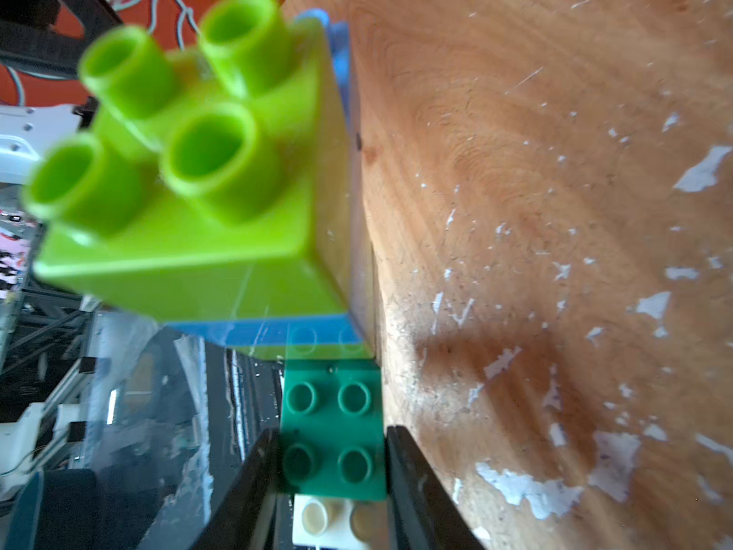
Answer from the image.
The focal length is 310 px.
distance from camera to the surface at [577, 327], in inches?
5.8 inches.
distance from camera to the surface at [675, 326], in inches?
5.1 inches.
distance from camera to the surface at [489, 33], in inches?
8.3 inches.
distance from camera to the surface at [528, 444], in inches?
5.7 inches.
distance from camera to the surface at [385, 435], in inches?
3.6 inches.
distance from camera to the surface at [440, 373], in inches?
6.8 inches.
